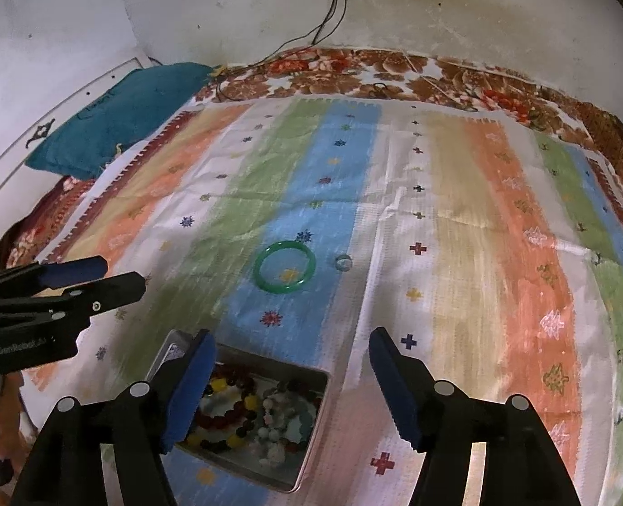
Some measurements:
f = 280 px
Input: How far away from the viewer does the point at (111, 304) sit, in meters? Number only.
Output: 0.121
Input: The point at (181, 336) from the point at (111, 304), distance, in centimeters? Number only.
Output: 10.5
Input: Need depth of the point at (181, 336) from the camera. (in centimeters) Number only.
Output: 21.5
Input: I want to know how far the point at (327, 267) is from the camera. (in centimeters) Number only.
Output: 31.7
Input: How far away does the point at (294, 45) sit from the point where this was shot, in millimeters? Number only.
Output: 781
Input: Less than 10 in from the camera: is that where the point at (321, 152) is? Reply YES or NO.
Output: NO
